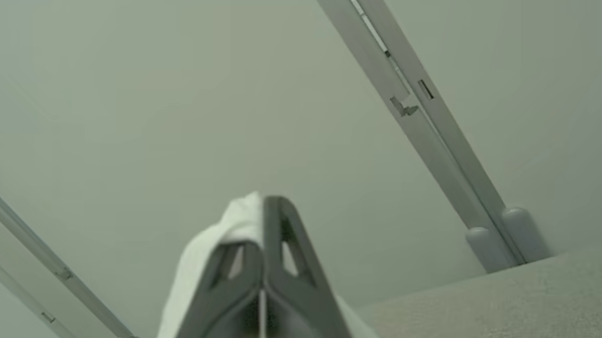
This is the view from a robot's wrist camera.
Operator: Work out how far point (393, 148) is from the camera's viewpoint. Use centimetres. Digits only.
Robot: 78.6
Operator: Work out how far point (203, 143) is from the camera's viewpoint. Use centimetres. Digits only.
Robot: 85.9
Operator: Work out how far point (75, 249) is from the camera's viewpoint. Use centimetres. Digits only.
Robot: 108.2
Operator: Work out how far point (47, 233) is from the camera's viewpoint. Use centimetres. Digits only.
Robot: 107.4
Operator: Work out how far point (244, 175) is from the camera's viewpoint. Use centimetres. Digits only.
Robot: 87.7
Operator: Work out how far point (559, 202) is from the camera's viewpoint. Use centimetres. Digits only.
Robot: 78.7
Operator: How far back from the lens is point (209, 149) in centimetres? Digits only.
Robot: 86.4
